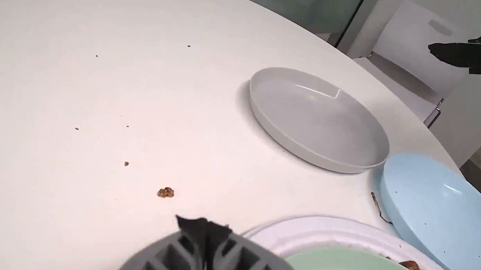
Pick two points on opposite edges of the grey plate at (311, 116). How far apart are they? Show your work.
True size ≈ 18.2 cm
Edge pixels: (249, 87), (387, 156)
Apparent size = sqrt((387 - 249)^2 + (156 - 87)^2) = 154 px
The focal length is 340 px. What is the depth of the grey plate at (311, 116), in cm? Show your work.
Depth = focal length * true size / apparent size = 340 * 18.2 / 154 = 40.2 cm
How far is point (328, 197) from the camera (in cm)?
32.1
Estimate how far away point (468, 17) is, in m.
1.480
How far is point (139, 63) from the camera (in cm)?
39.2
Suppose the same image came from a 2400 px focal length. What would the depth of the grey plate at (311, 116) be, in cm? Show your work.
Depth = focal length * true size / apparent size = 2400 * 18.2 / 154 = 283.6 cm
